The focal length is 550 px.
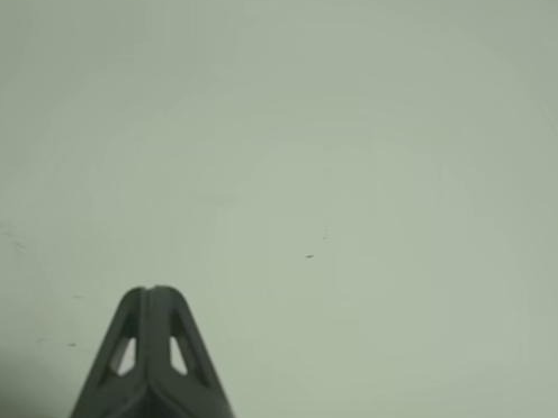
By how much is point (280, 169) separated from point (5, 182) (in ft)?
1.059

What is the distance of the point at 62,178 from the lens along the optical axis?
610 millimetres

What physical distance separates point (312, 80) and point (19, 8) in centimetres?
30.8

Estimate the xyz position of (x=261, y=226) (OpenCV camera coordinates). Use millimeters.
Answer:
(-20, 23, 680)

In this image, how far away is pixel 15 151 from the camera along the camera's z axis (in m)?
0.586

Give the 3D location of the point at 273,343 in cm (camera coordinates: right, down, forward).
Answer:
(-0.3, 18.9, 76.3)

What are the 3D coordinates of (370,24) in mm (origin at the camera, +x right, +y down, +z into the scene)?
(87, -179, 598)

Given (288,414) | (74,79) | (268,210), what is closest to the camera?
(74,79)

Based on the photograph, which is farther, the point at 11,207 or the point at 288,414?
the point at 288,414

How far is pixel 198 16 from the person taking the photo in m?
0.565

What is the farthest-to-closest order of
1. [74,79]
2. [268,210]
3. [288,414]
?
[288,414] → [268,210] → [74,79]

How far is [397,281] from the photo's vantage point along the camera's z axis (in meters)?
0.742

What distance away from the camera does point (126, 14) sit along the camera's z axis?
55.1cm

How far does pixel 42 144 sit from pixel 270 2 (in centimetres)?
28.2

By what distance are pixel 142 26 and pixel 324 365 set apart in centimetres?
51.4

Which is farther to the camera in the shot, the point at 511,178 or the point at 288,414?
the point at 288,414

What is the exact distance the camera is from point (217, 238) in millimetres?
679

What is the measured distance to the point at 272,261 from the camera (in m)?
0.704

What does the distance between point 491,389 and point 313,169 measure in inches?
16.76

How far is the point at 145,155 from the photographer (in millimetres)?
617

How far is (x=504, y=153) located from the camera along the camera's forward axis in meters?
0.680

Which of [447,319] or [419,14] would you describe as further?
[447,319]

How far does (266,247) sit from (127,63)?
27.6 centimetres
